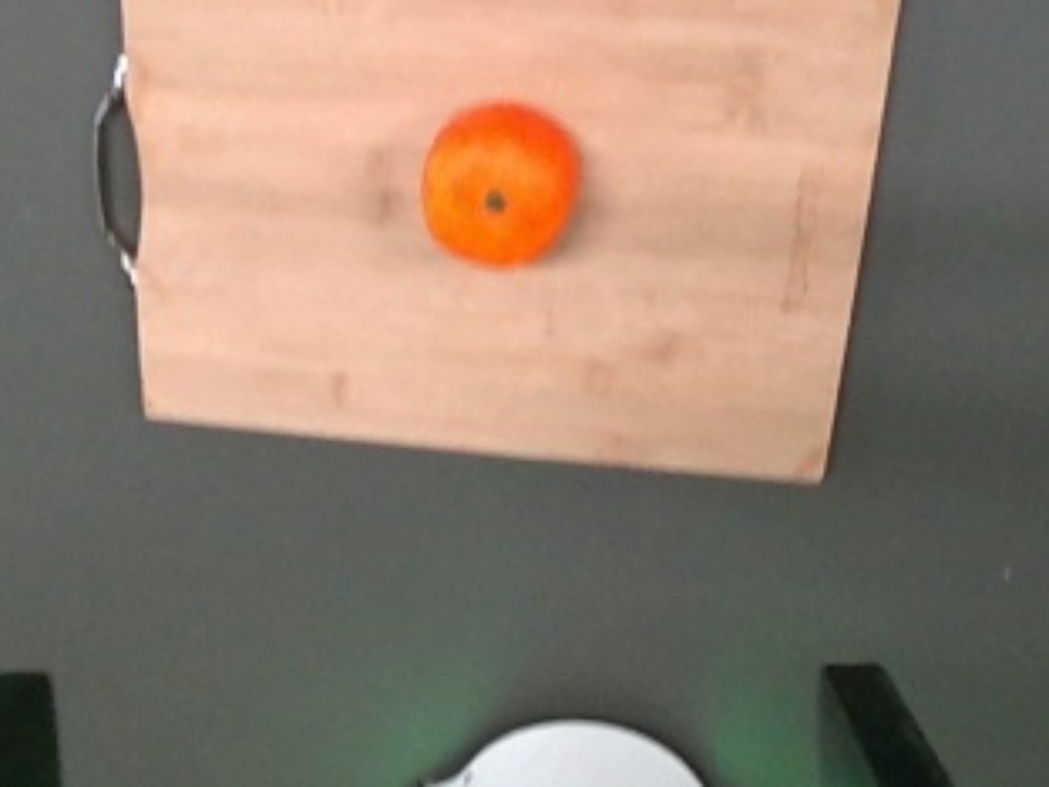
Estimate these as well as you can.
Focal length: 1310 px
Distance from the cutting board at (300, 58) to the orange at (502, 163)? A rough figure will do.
4 inches

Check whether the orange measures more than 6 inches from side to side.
No

